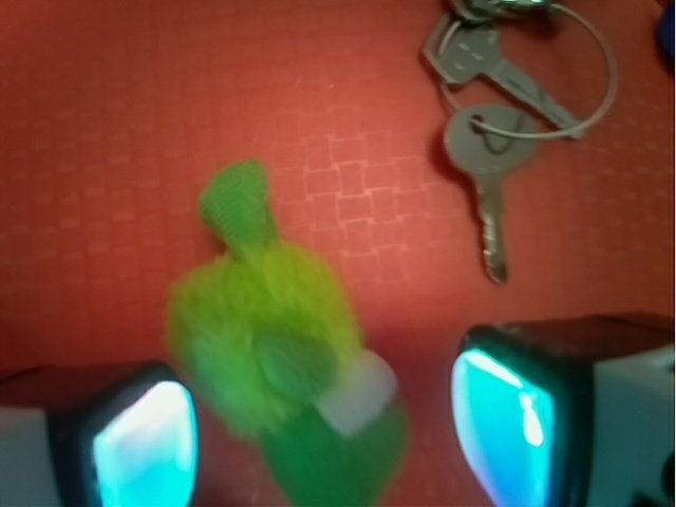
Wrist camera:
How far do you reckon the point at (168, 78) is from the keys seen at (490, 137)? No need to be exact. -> 98 mm.
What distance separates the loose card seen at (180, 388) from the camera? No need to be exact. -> I don't see any loose card in this image.
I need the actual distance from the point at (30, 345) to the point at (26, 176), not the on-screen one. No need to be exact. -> 49 mm.
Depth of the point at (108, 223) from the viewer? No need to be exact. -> 96 mm.
